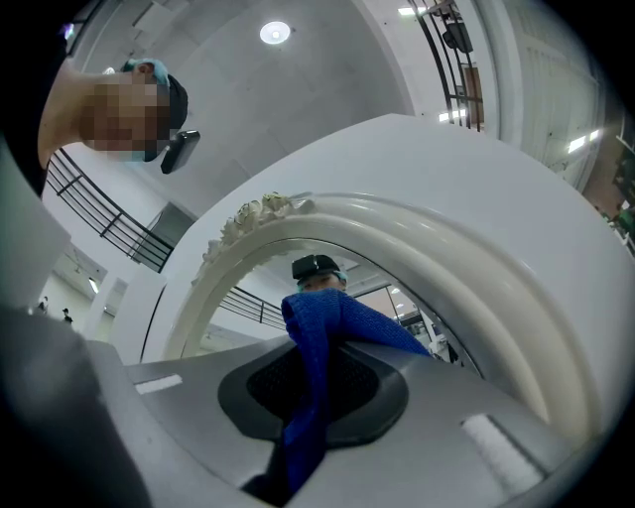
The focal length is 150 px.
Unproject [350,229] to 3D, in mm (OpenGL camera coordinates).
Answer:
(28, 23, -122)

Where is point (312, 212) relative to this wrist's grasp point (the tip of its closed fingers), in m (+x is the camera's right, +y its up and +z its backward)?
(0.001, 0.103, -0.054)

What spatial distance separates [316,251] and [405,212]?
0.393ft

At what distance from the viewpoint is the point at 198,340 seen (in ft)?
0.82

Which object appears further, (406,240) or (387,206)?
(387,206)

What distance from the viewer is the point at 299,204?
6.91 inches

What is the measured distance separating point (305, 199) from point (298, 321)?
14.0 centimetres

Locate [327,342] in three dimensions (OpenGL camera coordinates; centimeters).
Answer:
(0.6, -4.9, -8.1)

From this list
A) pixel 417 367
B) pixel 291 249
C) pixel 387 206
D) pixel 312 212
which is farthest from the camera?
pixel 291 249

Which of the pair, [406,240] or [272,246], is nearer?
[406,240]

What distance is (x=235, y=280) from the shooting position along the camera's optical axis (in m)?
0.29

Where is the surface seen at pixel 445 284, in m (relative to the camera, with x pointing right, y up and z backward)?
(0.070, -0.014, -0.066)

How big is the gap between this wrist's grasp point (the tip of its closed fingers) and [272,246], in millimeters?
163

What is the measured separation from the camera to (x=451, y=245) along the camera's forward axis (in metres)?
0.07

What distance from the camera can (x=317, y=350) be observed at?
7.6 cm

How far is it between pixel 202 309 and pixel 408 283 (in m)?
0.36

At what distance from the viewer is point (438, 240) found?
0.07 m

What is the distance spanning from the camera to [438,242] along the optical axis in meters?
0.07

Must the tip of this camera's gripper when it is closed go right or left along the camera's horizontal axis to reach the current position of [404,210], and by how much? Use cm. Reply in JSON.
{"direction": "right", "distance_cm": 7.0}

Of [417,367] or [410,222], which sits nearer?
[417,367]

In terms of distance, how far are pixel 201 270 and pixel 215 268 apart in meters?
0.04

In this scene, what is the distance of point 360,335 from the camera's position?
8.6 cm

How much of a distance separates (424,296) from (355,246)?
6.7cm

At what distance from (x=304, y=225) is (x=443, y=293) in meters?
0.14

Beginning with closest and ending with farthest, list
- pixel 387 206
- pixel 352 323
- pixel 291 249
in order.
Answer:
pixel 352 323
pixel 387 206
pixel 291 249

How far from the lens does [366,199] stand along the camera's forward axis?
0.412ft

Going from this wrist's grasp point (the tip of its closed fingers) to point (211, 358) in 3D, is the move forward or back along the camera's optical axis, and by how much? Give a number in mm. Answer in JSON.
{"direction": "back", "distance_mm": 54}
